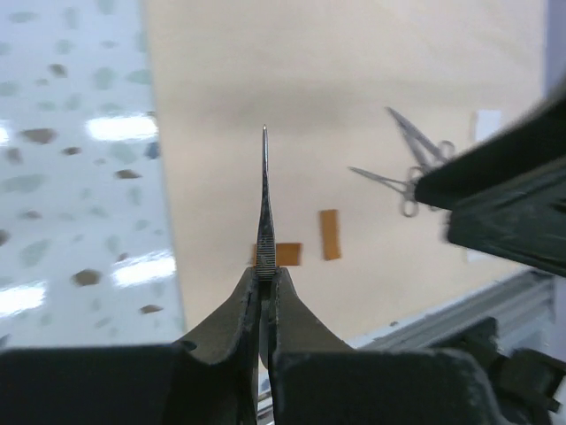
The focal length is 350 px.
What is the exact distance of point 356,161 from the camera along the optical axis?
0.40 m

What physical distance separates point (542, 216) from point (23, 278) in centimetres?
32.2

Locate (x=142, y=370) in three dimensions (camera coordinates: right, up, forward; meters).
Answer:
(-0.014, -0.014, 0.032)

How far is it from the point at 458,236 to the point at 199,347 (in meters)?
0.10

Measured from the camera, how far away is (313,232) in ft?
1.24

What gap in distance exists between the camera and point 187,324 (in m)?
0.32

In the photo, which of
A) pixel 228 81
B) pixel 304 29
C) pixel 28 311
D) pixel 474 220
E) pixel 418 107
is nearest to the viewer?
pixel 474 220

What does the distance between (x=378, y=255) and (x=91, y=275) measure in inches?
12.27

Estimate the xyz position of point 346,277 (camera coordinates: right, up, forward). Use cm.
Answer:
(6.8, -7.3, 40.7)

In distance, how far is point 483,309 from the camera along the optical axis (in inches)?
22.07

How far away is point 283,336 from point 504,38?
608mm

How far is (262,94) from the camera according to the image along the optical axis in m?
0.33

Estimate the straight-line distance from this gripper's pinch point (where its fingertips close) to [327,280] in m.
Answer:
0.26

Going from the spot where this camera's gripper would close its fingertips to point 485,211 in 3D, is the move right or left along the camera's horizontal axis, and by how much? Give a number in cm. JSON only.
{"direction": "right", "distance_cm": 7.9}

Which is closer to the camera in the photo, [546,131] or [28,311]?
[546,131]

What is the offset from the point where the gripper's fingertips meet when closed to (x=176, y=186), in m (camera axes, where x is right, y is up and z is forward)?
(-0.090, 0.050, 0.154)

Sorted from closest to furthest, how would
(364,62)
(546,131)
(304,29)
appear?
1. (546,131)
2. (304,29)
3. (364,62)

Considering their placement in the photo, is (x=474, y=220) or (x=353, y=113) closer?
(x=474, y=220)

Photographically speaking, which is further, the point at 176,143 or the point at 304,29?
the point at 304,29

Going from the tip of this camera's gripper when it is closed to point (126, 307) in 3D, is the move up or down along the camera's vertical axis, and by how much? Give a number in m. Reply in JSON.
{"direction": "down", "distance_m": 0.055}

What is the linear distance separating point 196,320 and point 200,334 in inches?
10.30

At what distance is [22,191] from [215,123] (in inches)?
6.20

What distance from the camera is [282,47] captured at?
0.34 meters

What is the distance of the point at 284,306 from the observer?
99 millimetres

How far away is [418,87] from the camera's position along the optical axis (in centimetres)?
43.0

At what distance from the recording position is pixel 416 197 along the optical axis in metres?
0.19

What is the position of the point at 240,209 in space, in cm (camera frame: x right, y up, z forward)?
(-4.7, 0.6, 33.3)
